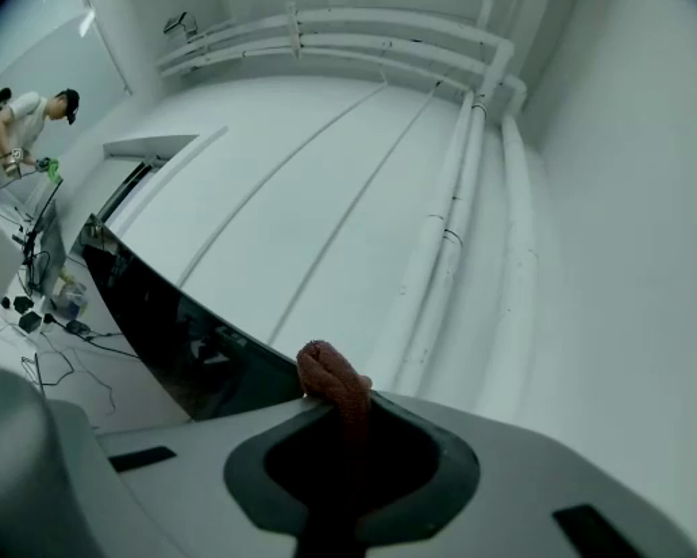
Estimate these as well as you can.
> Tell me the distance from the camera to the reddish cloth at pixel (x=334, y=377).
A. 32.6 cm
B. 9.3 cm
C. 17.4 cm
B.
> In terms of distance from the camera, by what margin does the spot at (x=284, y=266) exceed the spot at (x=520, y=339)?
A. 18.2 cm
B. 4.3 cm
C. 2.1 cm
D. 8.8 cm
A.
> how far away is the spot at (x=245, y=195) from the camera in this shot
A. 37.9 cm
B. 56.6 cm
B.
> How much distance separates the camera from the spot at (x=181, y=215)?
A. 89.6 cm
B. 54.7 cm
B.
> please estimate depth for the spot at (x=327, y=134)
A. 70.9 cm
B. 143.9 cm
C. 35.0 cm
A.
